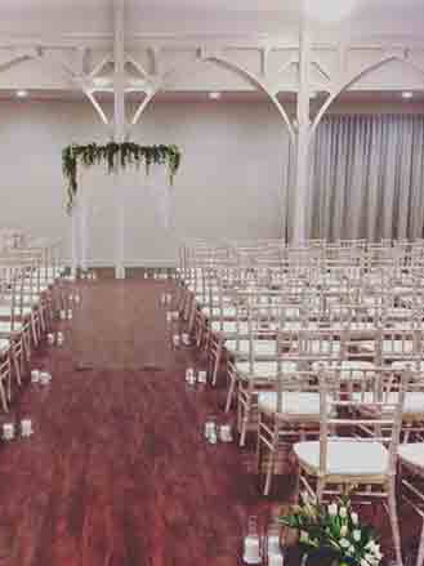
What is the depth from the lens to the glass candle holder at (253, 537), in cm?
396.7
